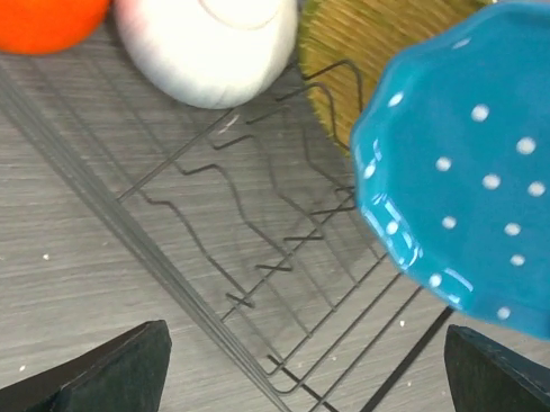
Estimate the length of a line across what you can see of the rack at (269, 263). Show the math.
Actual size ≈ 19.1 cm
Opposite edges: (116, 234), (294, 69)
Size in pixels = √((294 - 116)² + (234 - 69)²) = 243 px
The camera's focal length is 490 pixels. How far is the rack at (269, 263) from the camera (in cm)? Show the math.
Distance from the camera = focal length · actual size / size in pixels = 490 · 19.1 / 243 = 38.5 cm
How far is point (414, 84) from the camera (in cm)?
23.2
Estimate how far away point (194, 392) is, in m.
0.370
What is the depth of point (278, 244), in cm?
39.6
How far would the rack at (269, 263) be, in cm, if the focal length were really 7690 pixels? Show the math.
Distance from the camera = focal length · actual size / size in pixels = 7690 · 19.1 / 243 = 604.4 cm
